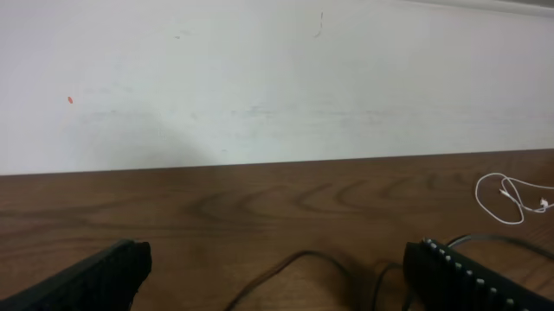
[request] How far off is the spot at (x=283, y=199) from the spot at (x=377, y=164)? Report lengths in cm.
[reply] 26.5 centimeters.
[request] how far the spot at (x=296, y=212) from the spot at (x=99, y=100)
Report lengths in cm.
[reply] 38.6 centimeters.
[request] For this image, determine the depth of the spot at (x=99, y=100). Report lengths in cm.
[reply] 42.9 centimeters.
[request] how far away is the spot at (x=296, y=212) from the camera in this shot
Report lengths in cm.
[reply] 55.0 centimeters.
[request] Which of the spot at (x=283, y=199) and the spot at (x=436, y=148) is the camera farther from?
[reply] The spot at (x=436, y=148).
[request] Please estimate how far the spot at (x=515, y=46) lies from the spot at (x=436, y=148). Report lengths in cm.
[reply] 27.5 centimeters.
